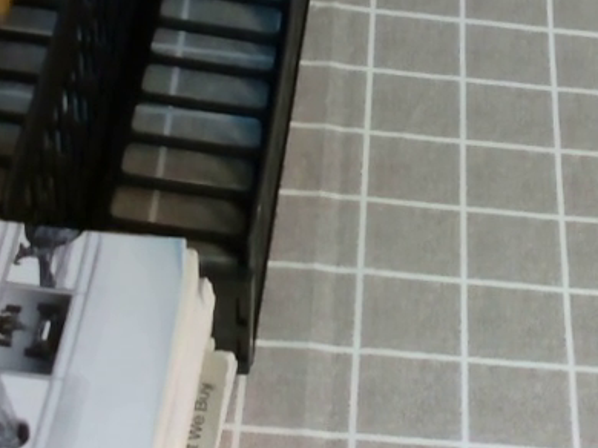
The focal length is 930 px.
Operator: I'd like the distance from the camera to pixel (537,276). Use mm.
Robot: Approx. 433 mm
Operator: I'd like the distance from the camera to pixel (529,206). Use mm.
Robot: Approx. 453 mm
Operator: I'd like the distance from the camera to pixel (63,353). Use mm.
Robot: Approx. 268 mm
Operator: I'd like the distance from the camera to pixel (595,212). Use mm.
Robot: Approx. 454 mm
